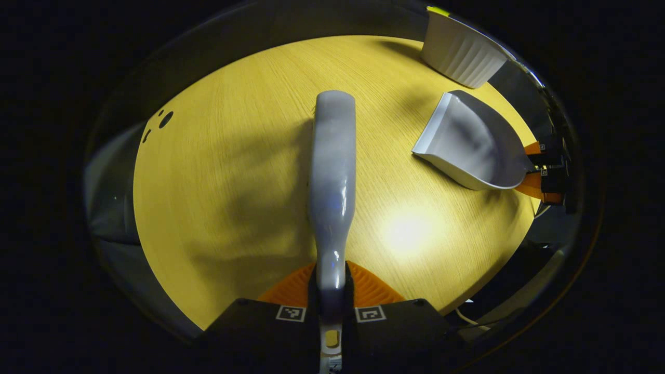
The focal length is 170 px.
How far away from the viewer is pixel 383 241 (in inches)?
6.07

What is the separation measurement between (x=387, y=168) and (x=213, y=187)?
0.201 meters

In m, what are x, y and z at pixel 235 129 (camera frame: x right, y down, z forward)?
(-0.127, -0.090, 0.175)

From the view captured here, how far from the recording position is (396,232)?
156 millimetres

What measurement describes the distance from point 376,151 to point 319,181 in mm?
99

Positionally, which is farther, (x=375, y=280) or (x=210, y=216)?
(x=210, y=216)

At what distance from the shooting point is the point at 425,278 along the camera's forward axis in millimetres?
146

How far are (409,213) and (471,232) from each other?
0.110 metres

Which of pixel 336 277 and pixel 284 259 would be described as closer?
pixel 336 277

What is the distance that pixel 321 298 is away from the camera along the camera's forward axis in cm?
7.7

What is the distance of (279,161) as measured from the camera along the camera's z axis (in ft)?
0.545

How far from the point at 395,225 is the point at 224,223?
0.184m

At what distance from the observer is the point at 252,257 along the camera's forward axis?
0.148 metres

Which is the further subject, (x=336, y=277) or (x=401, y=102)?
(x=401, y=102)

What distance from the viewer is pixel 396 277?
0.481ft

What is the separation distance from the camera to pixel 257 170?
6.49 inches

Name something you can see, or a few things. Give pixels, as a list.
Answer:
- bin (462, 49)
- dustpan (469, 143)
- broom (332, 187)

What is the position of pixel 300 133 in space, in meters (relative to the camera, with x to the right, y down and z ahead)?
(-0.036, -0.072, 0.172)
